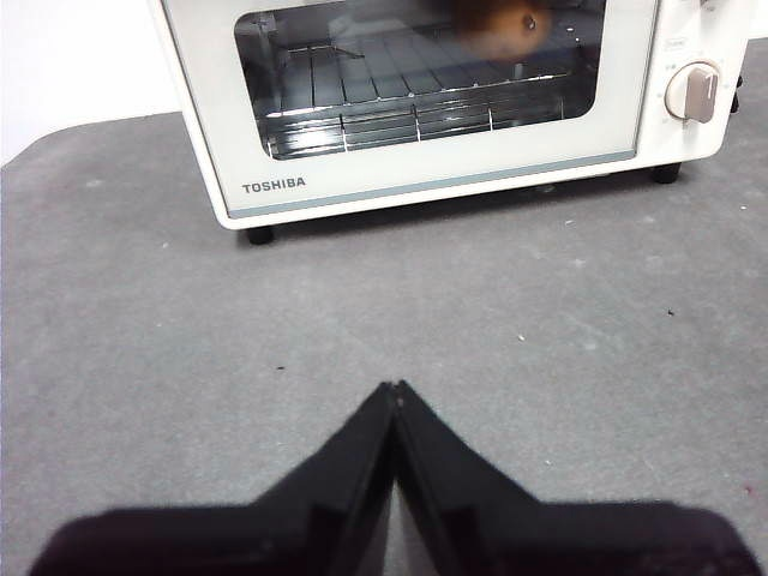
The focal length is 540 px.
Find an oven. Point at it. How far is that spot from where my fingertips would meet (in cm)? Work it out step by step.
Where the fingertips would meet: at (397, 419), depth ≈ 12.3 cm
Oven: at (327, 108), depth ≈ 34.8 cm
Ahead = object depth - fingertip depth = 34.8 - 12.3 = 22.5 cm
Right of the fingertips ≈ -4.3 cm
Down from the fingertips ≈ -14.4 cm
Total distance = √(ahead² + right² + down²) = √(22.5² + (-4.3)² + (-14.4)²) = 27.1 cm
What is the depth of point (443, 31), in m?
0.333
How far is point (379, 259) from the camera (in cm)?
37.7
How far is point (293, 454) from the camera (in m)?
0.252
